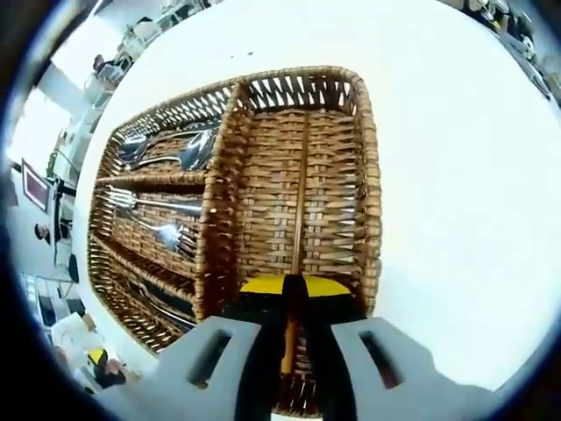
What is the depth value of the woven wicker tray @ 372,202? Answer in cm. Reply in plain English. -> Seen from the camera, the woven wicker tray @ 372,202 lies at a depth of 8.4 centimetres.
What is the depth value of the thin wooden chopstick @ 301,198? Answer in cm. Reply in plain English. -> Seen from the camera, the thin wooden chopstick @ 301,198 lies at a depth of 13.2 centimetres.
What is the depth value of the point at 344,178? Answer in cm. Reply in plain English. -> Seen from the camera, the point at 344,178 lies at a depth of 13.0 centimetres.
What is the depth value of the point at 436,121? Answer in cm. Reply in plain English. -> Seen from the camera, the point at 436,121 lies at a depth of 13.2 centimetres.
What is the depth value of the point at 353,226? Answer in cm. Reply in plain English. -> Seen from the camera, the point at 353,226 lies at a depth of 12.1 centimetres.
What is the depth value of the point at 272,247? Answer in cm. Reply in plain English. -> Seen from the camera, the point at 272,247 lies at a depth of 12.9 centimetres.
